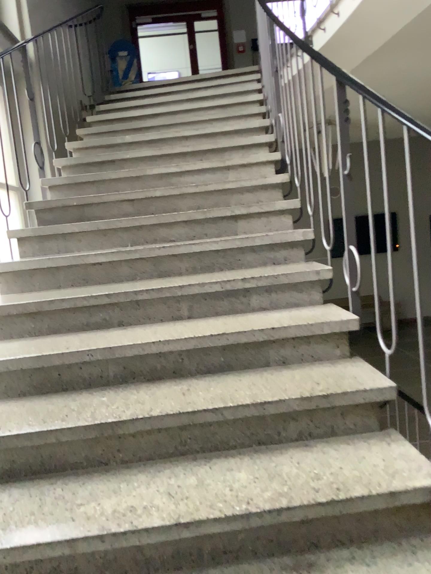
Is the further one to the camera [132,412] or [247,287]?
[247,287]

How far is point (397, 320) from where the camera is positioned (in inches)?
60.5

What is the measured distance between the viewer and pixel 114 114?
14.5ft

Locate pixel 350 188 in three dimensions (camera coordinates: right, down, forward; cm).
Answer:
(51, -35, 179)

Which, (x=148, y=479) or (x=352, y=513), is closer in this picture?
(x=352, y=513)

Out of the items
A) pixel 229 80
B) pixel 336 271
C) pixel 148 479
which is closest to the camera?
pixel 148 479

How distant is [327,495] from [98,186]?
7.94 ft

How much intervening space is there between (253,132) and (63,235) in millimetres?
1731

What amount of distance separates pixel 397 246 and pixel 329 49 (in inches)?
123

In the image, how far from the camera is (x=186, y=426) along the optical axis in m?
1.47

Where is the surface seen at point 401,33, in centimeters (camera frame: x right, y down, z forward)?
(140, -185, 354)

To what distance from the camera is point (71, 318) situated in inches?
80.7

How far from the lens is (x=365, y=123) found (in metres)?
1.58

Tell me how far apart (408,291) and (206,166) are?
204cm

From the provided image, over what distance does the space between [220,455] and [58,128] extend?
9.66 feet

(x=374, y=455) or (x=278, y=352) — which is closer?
(x=374, y=455)

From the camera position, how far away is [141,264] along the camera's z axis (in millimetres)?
2357

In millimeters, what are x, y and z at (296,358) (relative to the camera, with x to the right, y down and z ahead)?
(306, 292, 1774)

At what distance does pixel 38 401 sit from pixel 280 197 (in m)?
1.78

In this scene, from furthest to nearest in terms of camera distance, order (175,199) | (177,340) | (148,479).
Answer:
(175,199)
(177,340)
(148,479)

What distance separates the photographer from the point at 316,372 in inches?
66.1

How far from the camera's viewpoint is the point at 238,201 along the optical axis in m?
2.80

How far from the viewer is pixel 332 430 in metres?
1.53
